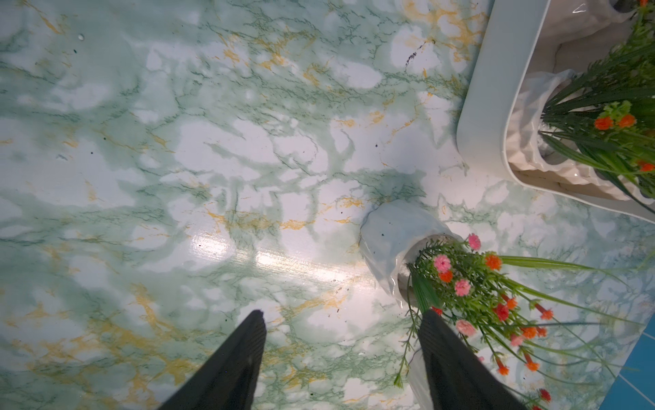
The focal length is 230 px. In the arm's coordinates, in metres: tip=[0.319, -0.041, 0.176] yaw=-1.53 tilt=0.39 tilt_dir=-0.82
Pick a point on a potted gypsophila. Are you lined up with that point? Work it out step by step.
Potted gypsophila: at (453, 282)
Spot straight below the gripper: (293, 209)
Error right in the image ≈ 0.088 m
Error up in the image ≈ -0.018 m
Image right, in the arm's axes = (cos(yaw), sin(yaw)) = (cos(-1.53), sin(-1.53)) = (0.041, -0.999)
Image up, in the arm's axes = (-sin(yaw), cos(yaw)) = (0.999, 0.041)
Move = error right × image right + error up × image up = 0.088 × (0.041, -0.999) + (-0.018) × (0.999, 0.041) = (-0.014, -0.089) m
New position = tip + move = (0.319, -0.041) + (-0.014, -0.089) = (0.305, -0.130) m
Distance to move = √((-0.014)² + (-0.089)²) = 0.090 m
Lined up (within 0.02 m)? 0.090 ≥ 0.02, so no
